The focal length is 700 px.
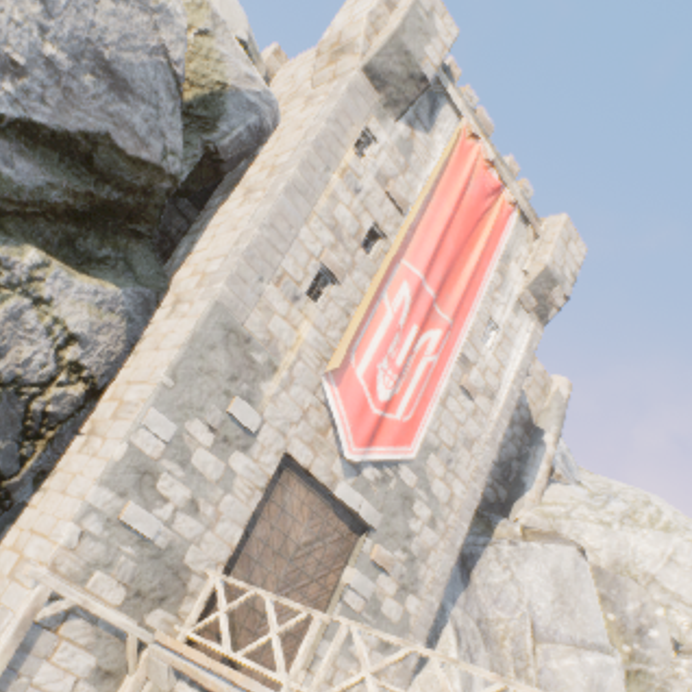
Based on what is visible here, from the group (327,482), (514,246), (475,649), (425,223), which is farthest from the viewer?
(514,246)

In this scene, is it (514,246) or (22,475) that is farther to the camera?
(514,246)

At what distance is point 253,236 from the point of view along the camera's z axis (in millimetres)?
12961

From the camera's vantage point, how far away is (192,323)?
12133mm

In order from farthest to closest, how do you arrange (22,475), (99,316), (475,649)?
(475,649) → (99,316) → (22,475)

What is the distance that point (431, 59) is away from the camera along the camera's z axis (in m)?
16.3

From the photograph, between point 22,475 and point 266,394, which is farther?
point 266,394

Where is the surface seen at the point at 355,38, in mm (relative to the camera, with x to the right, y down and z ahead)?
(130, -6715, 15667)

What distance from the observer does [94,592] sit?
407 inches

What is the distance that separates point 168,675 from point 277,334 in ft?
20.5

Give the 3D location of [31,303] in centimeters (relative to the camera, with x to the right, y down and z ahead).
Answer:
(-518, -70, 1094)

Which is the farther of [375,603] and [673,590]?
[673,590]

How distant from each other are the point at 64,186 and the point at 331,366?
6.00 meters

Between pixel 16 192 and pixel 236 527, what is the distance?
22.4 ft

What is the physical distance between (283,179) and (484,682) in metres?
12.9

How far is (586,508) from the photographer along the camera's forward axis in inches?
968

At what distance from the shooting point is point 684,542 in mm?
24489

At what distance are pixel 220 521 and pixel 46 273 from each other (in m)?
5.23

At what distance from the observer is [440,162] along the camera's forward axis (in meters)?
16.8

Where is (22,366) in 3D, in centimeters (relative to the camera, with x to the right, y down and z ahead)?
(-536, 34, 1096)

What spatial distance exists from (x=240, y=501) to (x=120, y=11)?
877cm

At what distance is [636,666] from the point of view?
21.4 meters

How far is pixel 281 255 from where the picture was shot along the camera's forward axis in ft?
44.1
